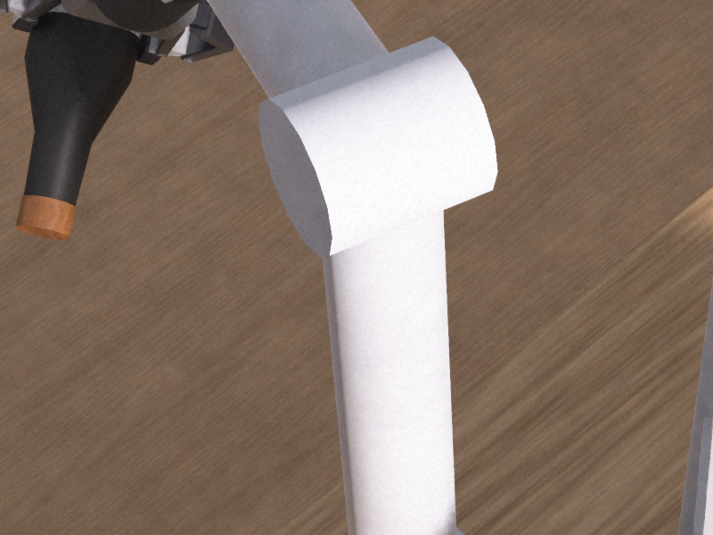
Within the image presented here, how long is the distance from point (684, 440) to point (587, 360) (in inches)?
2.93

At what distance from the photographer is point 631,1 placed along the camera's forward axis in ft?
8.522

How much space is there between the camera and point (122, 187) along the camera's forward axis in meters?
2.453

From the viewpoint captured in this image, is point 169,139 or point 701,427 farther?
point 169,139

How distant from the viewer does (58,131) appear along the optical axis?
1.361 m

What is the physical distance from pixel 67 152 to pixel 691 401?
0.370 metres

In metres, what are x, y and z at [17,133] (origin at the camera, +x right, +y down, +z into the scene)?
(-0.337, -0.133, 2.502)

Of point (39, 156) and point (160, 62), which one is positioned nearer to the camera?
point (39, 156)

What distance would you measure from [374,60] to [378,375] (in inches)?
5.64

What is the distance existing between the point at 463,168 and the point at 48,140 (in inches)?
17.93

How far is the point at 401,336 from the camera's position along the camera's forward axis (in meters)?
1.020

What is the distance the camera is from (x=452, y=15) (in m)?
2.591

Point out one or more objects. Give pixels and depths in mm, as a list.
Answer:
- bottle [69, 111]: 1359 mm

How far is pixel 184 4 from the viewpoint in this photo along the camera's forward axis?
47.32 inches

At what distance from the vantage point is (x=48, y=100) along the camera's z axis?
136.0 centimetres

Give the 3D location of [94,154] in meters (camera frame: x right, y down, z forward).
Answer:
(-0.258, -0.111, 2.481)

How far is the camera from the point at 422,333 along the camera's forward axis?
1024 mm

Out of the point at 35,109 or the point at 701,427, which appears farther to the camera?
the point at 35,109
